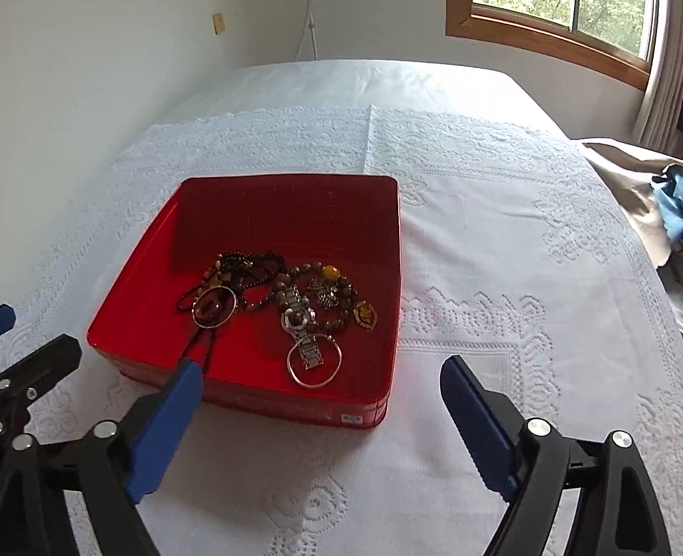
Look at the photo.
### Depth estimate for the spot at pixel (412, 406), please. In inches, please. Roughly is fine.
10 inches

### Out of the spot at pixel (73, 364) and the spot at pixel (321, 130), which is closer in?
the spot at pixel (73, 364)

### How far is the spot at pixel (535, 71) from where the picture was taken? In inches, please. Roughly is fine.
53 inches

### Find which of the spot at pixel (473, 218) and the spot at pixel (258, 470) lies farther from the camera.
the spot at pixel (473, 218)

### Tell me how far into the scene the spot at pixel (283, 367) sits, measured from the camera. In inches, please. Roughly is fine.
11 inches

